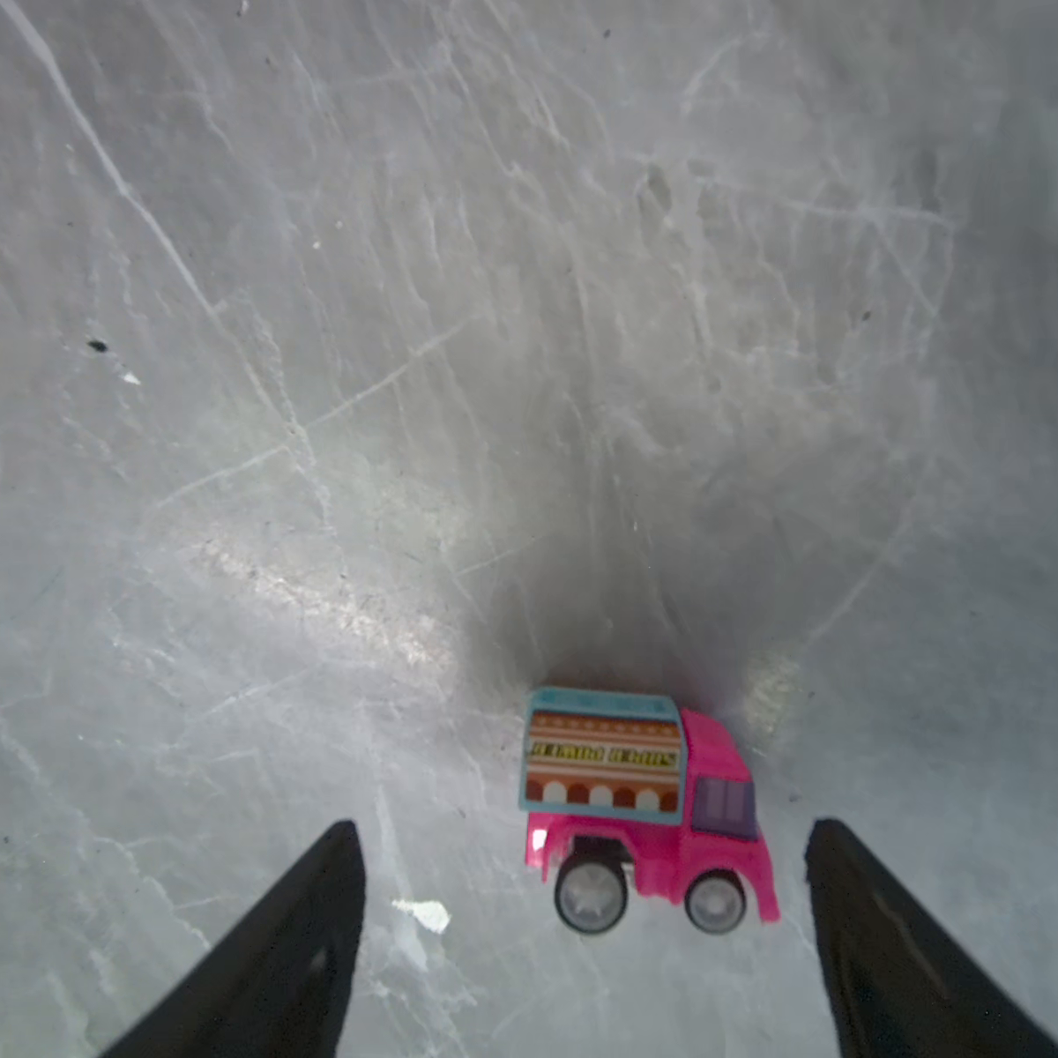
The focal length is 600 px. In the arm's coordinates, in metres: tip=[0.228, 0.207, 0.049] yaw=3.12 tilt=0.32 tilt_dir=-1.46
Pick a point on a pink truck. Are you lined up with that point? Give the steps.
Pink truck: pixel (637, 780)
Where the gripper would land: (580, 803)
Error right in the image: about 0.010 m
Error up in the image: about 0.004 m
Image right, in the arm's axes = (cos(yaw), sin(yaw)) = (cos(3.12), sin(3.12)) = (-1.000, 0.022)
Image up, in the arm's axes = (-sin(yaw), cos(yaw)) = (-0.022, -1.000)
Move = error right * image right + error up * image up = 0.010 * (-1.000, 0.022) + 0.004 * (-0.022, -1.000) = (-0.010, -0.004) m
New position = tip + move = (0.228, 0.207) + (-0.010, -0.004) = (0.218, 0.203) m
Distance to move = sqrt((-0.010)^2 + (-0.004)^2) = 0.011 m
Lined up (within 0.02 m)? 0.011 < 0.02, so yes
